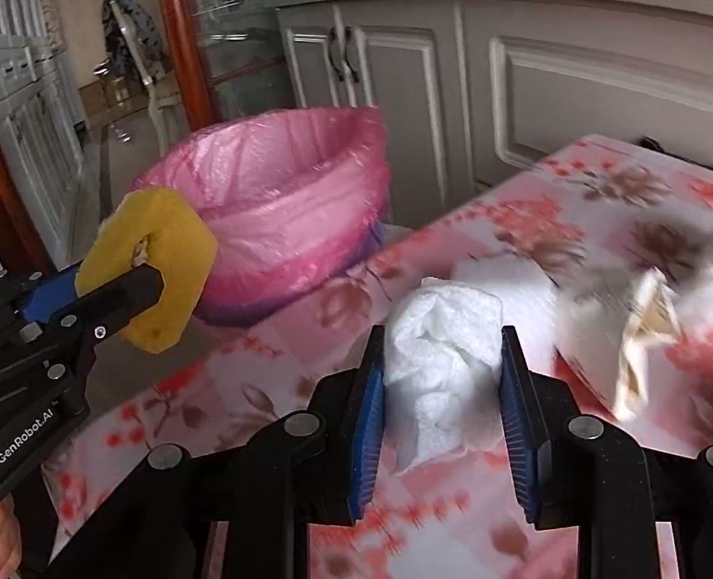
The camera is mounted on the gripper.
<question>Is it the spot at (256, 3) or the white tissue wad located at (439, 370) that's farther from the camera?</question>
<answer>Between the spot at (256, 3) and the white tissue wad located at (439, 370), the greater distance from the camera belongs to the spot at (256, 3).</answer>
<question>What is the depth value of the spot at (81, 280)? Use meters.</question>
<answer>The distance between the lens and the spot at (81, 280) is 0.175 meters.</answer>
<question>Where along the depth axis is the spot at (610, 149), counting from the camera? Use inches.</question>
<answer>Along the camera's viewing axis, the spot at (610, 149) is 16.6 inches out.</answer>
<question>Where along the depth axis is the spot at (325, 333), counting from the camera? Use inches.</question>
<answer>From where the picture was taken, the spot at (325, 333) is about 12.2 inches away.</answer>
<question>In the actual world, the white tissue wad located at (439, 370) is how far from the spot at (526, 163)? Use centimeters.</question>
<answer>Straight-line distance, the white tissue wad located at (439, 370) to the spot at (526, 163): 60.9 centimeters.</answer>
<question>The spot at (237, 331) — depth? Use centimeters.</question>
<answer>The distance between the lens and the spot at (237, 331) is 37.2 centimeters.</answer>
